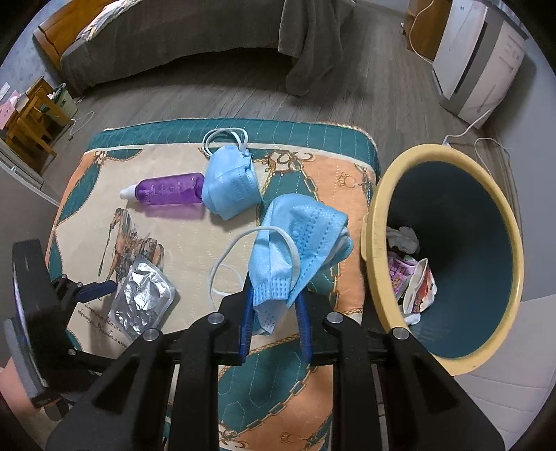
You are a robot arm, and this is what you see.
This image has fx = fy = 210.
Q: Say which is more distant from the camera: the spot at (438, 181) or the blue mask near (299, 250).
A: The spot at (438, 181).
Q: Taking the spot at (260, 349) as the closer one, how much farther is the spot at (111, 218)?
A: Roughly 70mm.
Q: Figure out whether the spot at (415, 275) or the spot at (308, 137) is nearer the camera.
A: The spot at (308, 137).
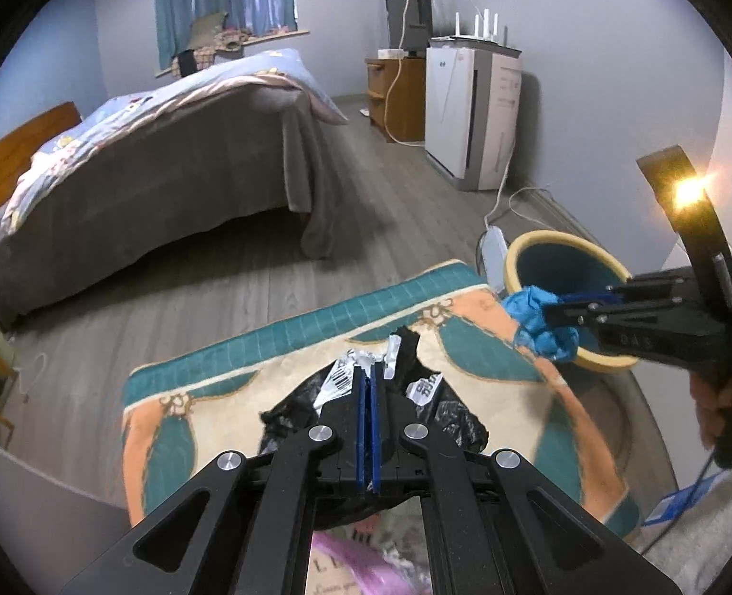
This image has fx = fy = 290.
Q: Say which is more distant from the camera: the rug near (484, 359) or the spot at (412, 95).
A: The spot at (412, 95).
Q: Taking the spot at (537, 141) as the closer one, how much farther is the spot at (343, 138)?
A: Roughly 731mm.
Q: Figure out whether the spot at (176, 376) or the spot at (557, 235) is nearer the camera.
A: The spot at (176, 376).
